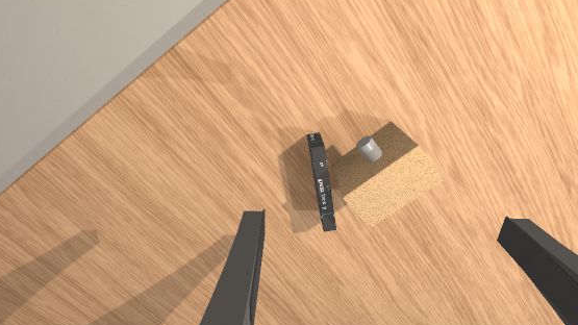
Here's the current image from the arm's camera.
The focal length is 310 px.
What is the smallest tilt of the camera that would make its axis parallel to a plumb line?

Approximately 25°

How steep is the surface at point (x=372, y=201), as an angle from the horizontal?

Approximately 0°

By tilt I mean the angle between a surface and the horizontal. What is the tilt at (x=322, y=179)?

Approximately 0°

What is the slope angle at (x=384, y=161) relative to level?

Approximately 88°

